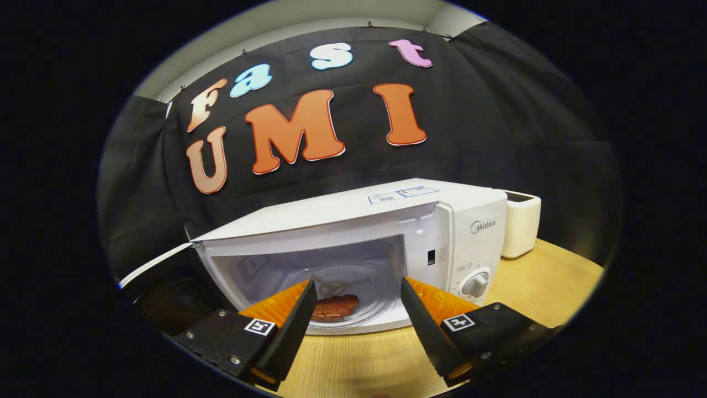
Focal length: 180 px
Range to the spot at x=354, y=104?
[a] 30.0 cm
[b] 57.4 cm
b
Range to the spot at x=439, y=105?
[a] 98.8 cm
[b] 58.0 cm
b
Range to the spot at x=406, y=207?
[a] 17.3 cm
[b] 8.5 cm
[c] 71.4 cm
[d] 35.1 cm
a
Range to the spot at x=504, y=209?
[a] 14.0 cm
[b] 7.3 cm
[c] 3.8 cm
a
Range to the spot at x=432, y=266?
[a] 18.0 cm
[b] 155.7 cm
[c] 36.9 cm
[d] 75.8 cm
a
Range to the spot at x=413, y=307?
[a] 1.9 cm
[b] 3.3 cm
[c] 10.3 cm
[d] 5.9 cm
c
